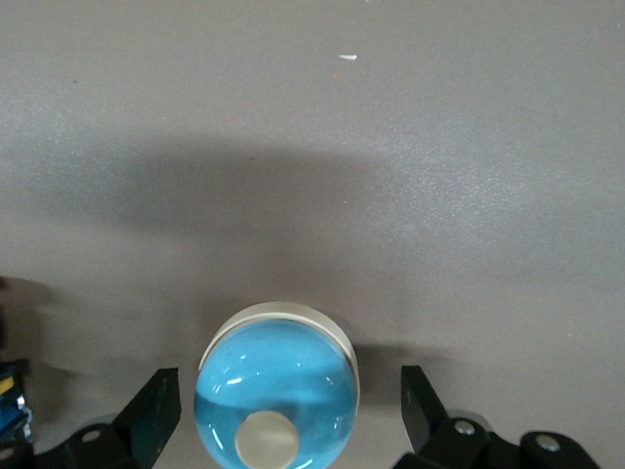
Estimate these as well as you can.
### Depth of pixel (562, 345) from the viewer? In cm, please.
15.2 centimeters

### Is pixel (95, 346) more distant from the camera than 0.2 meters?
no

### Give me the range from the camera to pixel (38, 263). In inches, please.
6.0 inches

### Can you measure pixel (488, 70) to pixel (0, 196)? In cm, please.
19.5 centimeters

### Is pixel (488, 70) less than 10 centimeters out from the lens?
no

